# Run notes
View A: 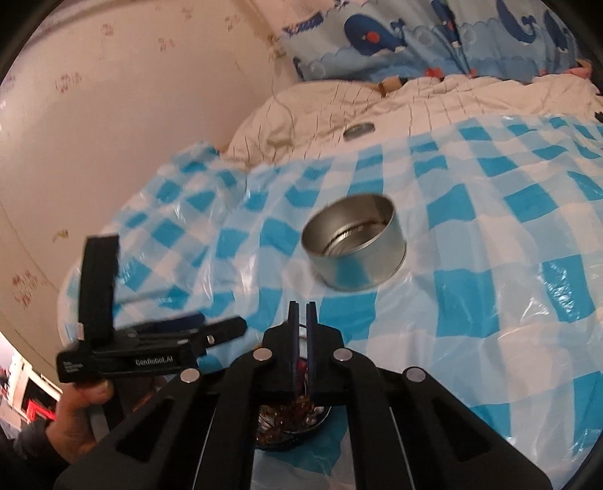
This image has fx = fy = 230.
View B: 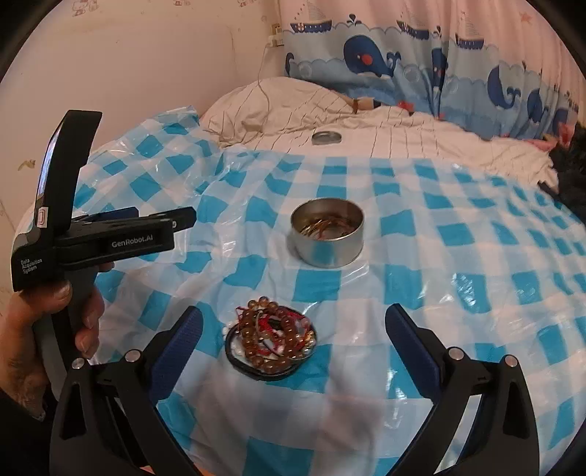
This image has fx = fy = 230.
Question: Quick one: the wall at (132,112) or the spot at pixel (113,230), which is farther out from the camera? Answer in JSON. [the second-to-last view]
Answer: {"estimate": "wall at (132,112)"}

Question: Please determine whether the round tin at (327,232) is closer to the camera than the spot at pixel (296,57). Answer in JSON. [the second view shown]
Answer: {"estimate": true}

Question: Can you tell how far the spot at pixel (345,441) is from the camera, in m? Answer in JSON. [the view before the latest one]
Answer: {"estimate_m": 0.104}

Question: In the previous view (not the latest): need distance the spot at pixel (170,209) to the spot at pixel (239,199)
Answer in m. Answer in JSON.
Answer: {"estimate_m": 0.162}

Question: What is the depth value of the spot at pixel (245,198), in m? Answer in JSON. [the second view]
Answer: {"estimate_m": 0.362}

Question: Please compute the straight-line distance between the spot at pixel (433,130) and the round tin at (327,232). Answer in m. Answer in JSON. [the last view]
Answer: {"estimate_m": 0.699}

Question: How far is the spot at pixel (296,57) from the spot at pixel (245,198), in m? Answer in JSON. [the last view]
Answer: {"estimate_m": 0.921}

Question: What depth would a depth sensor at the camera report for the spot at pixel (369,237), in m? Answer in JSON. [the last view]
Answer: {"estimate_m": 0.311}

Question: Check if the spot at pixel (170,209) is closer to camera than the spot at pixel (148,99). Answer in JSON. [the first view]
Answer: {"estimate": true}

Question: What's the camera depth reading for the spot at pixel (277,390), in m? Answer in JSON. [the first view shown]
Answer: {"estimate_m": 0.066}

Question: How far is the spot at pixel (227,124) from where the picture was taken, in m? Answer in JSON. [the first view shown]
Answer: {"estimate_m": 0.929}

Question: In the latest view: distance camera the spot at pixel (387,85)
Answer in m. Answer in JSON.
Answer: {"estimate_m": 0.769}

